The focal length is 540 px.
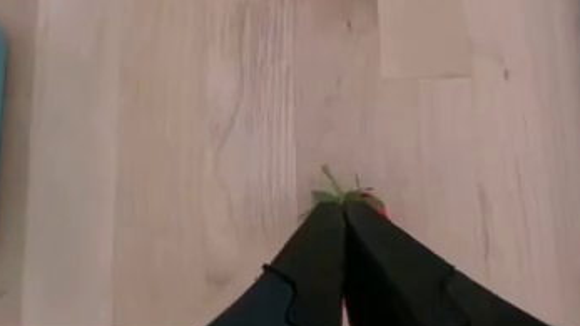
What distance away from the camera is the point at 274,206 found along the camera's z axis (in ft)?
0.918

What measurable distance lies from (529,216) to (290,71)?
5.67 inches

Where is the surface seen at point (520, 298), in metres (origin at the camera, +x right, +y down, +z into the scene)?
(0.115, 0.067, 0.274)

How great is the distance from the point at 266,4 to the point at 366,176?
0.108m

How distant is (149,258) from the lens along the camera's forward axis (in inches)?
10.92

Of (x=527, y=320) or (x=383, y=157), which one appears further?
(x=383, y=157)

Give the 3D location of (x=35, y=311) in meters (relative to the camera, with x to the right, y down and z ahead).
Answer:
(-0.128, 0.074, 0.275)

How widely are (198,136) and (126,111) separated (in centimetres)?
4.1

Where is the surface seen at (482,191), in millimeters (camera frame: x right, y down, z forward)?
(98, 14, 279)

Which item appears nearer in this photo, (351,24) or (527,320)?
(527,320)

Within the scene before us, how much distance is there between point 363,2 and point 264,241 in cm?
13.8

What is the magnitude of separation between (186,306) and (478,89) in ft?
0.617

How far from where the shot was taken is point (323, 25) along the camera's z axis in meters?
0.290

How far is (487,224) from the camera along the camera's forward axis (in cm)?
27.8

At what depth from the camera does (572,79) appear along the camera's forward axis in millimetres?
285

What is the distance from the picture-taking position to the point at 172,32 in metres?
0.290

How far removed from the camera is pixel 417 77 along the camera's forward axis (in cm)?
28.6

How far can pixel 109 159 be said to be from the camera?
283mm

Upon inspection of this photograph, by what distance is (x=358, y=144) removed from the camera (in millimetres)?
283

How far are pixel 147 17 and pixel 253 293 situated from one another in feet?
0.830
